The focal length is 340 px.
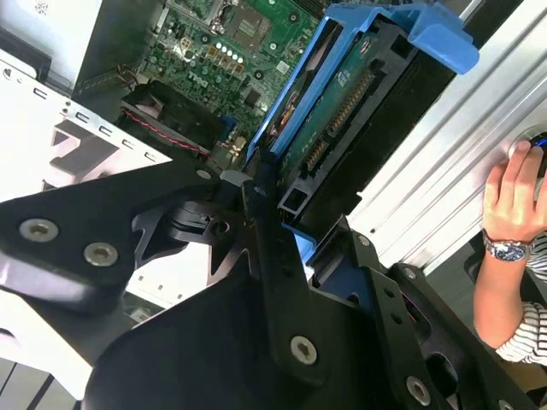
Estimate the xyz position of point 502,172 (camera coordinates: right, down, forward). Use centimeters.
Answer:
(30.9, -4.1, 45.1)

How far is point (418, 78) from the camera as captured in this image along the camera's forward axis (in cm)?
10.6

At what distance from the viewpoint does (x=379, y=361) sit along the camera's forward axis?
0.239ft

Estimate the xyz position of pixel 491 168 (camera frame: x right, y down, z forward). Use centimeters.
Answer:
(31.2, -4.9, 47.9)

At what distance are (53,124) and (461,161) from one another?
0.58m

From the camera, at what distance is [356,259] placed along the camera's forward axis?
110 mm

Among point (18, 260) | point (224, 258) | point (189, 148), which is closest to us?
point (18, 260)

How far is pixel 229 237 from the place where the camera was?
4.25 inches

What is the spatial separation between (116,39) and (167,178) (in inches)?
11.62

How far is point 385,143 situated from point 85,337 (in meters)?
0.10

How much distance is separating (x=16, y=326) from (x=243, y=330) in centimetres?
4.3

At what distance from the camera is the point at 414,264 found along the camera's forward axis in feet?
1.88

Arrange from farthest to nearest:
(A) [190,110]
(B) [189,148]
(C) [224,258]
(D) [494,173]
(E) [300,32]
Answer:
(D) [494,173], (E) [300,32], (A) [190,110], (B) [189,148], (C) [224,258]

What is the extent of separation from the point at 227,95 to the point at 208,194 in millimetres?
348

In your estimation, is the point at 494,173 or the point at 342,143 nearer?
the point at 342,143

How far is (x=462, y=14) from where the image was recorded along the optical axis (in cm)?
24.4

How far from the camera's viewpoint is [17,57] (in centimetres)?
27.5

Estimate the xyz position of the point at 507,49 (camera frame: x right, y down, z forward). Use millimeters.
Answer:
(282, -185, 402)

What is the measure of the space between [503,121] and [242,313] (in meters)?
0.50

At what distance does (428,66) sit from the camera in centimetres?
10.5

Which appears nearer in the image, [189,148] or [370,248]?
[370,248]

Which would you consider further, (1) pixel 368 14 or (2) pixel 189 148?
(2) pixel 189 148

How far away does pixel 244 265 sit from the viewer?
0.09 metres
